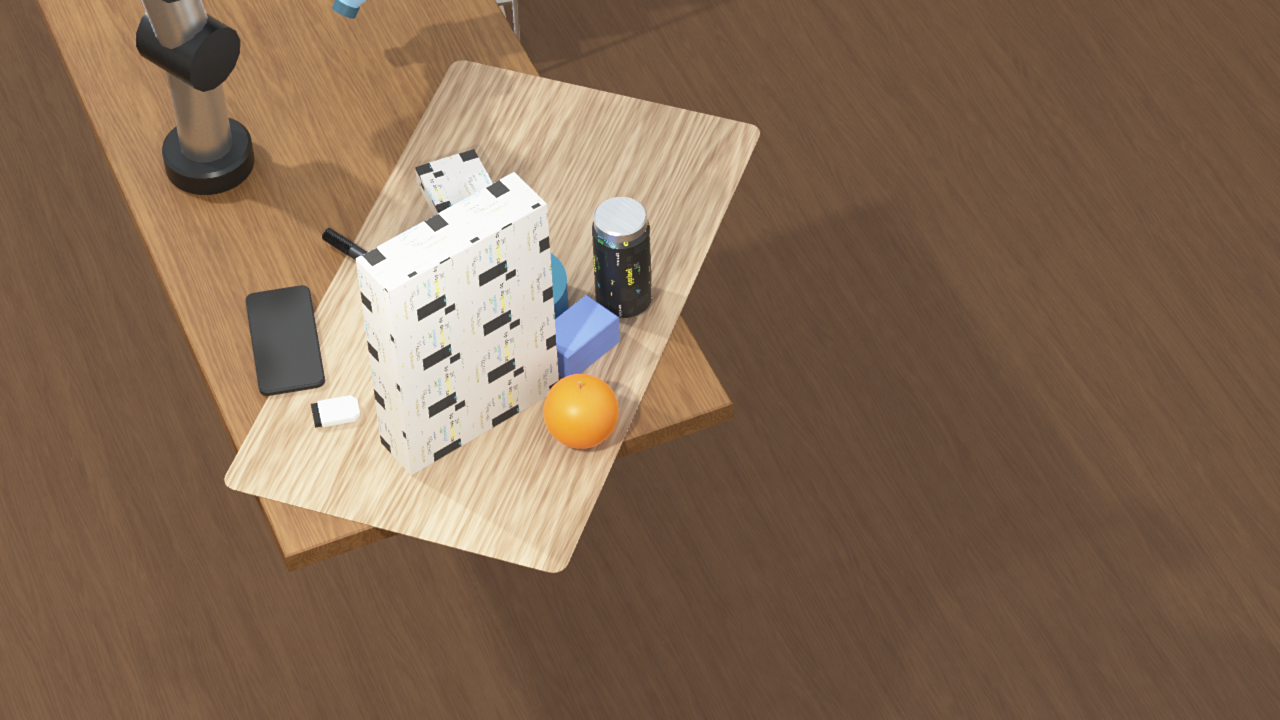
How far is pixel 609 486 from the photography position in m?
4.39

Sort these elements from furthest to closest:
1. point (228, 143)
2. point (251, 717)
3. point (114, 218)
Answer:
point (114, 218)
point (251, 717)
point (228, 143)

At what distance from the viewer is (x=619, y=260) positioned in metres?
3.35

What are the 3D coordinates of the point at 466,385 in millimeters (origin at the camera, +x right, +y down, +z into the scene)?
(-180, 26, 3246)

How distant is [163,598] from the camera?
4276 mm

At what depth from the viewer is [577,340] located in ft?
10.98

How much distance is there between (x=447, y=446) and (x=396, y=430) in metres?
0.07

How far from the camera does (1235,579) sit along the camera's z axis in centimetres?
425.4

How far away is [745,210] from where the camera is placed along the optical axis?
4731 millimetres

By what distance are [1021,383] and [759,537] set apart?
470 mm

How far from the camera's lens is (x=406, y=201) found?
3.55 meters

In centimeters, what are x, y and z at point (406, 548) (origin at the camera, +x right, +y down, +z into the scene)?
(-32.3, 26.0, 432.3)

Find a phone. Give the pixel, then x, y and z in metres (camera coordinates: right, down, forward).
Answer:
(285, 340), at (-0.385, -0.021, 3.402)

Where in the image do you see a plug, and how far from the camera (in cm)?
[335,411], 333.0 cm

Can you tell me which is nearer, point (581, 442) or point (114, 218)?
point (581, 442)

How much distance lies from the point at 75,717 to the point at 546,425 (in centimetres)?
115.8

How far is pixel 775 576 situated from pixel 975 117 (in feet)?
3.10

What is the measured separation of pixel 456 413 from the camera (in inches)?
128.57

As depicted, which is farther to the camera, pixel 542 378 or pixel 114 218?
pixel 114 218
